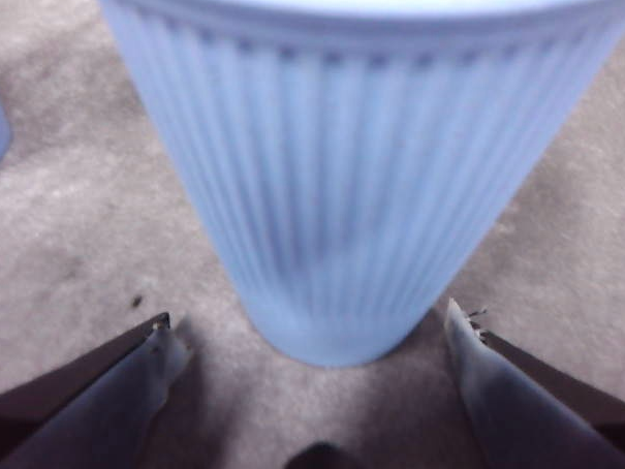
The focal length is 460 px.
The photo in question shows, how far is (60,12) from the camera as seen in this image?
24.8cm

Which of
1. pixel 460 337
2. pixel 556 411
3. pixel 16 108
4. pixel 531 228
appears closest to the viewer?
pixel 556 411

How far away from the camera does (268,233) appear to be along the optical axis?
7.1cm

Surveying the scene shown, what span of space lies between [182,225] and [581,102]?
17.9cm

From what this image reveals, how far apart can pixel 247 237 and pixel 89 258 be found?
3.90 inches

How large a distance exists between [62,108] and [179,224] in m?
0.086

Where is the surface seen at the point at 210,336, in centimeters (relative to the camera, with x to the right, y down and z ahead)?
(-3.0, 2.9, 13.5)

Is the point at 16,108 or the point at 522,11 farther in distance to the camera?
the point at 16,108

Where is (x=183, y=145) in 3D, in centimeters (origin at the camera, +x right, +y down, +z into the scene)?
(-1.7, -1.2, 6.3)

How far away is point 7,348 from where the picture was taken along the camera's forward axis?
0.132 m

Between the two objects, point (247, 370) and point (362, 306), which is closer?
point (362, 306)

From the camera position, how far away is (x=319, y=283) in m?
0.080

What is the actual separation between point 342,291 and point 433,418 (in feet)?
0.198

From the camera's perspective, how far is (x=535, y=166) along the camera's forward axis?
0.181m

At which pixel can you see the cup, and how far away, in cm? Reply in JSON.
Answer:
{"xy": [352, 187], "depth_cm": 5.7}

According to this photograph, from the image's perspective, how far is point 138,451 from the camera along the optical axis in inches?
4.38

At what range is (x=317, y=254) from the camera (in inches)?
2.82

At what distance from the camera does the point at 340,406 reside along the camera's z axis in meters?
0.123
